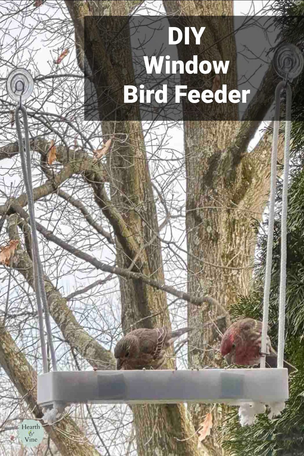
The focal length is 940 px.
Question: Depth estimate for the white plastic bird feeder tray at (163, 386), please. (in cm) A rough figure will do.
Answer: In this image, the depth of the white plastic bird feeder tray at (163, 386) is roughly 129 cm.

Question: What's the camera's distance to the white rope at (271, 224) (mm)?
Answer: Relative to the camera, the white rope at (271, 224) sits at a depth of 1444 mm.

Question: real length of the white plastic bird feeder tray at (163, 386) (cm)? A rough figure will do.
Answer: The span of the white plastic bird feeder tray at (163, 386) along its longest direction is 34 cm.

